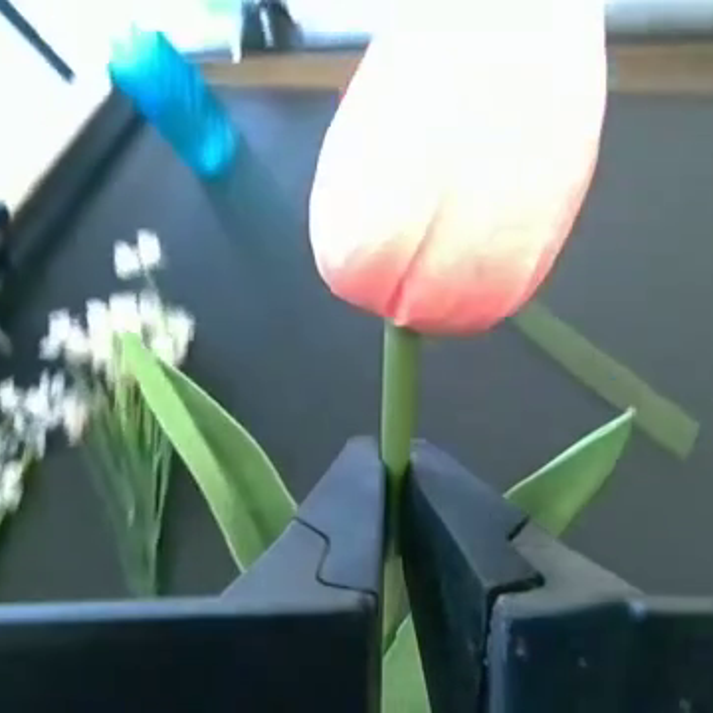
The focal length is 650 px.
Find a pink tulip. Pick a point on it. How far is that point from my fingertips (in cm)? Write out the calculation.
Where the fingertips would meet: at (405, 467), depth ≈ 10.9 cm
Pink tulip: at (460, 169), depth ≈ 8.0 cm
Ahead = object depth - fingertip depth = 8.0 - 10.9 = -2.9 cm
Right of the fingertips ≈ 0.4 cm
Down from the fingertips ≈ -4.2 cm
Straight-line distance = sqrt(ahead^2 + right^2 + down^2) = sqrt((-2.9)^2 + 0.4^2 + (-4.2)^2) = 5.1 cm
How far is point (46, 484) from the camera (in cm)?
45.4
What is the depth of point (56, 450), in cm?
46.6
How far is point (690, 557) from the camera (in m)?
0.261
